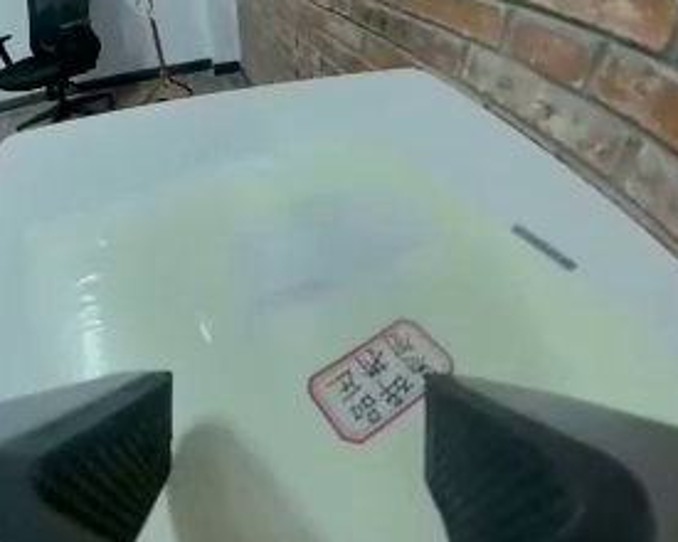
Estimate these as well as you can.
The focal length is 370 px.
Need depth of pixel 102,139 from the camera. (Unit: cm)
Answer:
about 33.4 cm
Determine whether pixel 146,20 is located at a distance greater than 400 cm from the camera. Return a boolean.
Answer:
false
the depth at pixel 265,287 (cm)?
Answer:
about 16.7 cm
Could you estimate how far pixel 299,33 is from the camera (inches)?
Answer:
about 38.5 in
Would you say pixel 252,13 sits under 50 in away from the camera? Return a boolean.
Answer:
false
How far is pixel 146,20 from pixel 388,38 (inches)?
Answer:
about 93.1 in
